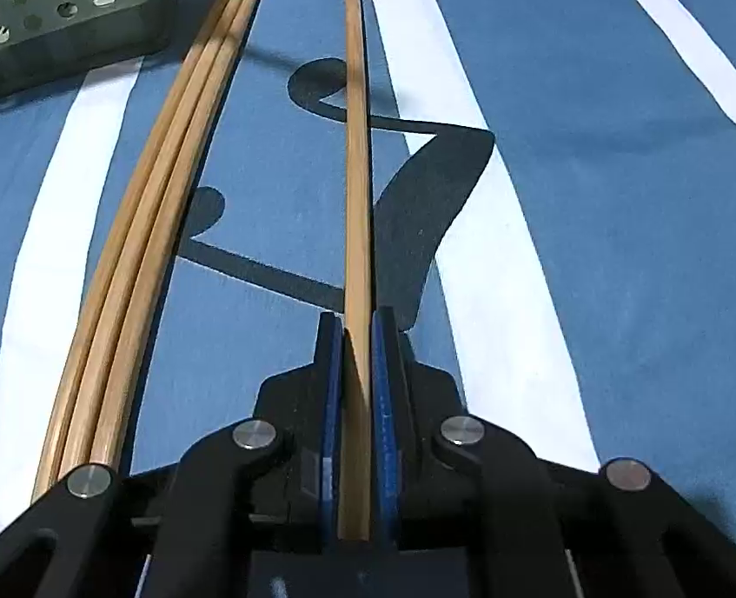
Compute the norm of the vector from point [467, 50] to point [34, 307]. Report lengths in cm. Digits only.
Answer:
18.4
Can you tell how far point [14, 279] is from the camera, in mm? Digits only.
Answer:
151
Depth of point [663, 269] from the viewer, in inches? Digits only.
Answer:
5.6
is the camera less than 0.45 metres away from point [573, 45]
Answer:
yes
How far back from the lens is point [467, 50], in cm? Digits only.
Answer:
19.4
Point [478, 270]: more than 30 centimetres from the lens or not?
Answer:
no
